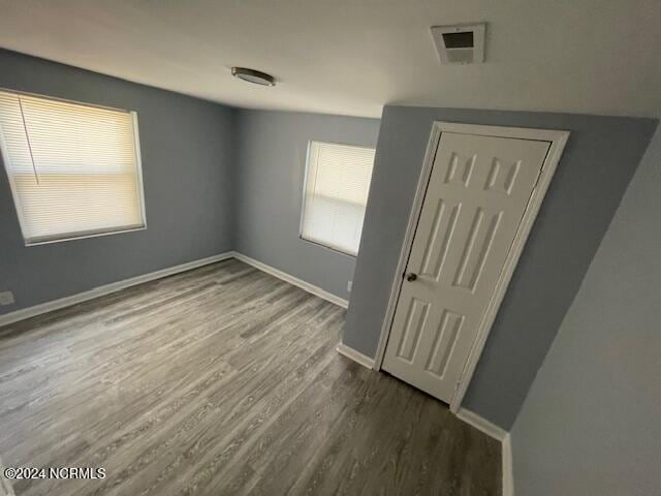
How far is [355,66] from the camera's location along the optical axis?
3.58 feet

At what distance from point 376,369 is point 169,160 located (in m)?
3.17

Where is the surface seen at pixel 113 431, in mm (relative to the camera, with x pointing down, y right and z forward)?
(1111, -1318, 1580)

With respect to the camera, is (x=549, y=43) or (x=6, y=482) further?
(x=6, y=482)

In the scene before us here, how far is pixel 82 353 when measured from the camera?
207 centimetres

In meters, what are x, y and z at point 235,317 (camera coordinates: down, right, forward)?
(0.74, -1.01, 2.78)

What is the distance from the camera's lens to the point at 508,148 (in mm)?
1520

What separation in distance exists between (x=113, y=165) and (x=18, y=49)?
1008mm

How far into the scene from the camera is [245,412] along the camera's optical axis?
1813 mm

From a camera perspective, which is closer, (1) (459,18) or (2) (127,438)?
(1) (459,18)

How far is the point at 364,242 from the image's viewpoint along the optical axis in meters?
2.15

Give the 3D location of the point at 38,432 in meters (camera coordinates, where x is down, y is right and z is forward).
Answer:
(1.08, -1.70, 1.52)

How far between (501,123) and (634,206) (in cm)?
74

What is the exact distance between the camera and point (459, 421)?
1.96m

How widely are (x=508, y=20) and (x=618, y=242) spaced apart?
4.12ft

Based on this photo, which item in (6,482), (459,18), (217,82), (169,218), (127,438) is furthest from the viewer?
(169,218)

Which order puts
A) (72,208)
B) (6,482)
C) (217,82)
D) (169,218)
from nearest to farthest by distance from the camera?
(6,482), (217,82), (72,208), (169,218)

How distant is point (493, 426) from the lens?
189cm

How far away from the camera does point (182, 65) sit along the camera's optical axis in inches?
60.8

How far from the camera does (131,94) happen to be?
2.55m

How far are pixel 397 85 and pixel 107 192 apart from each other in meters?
2.95

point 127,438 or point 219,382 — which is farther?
point 219,382

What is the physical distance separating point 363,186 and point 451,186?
1303 mm
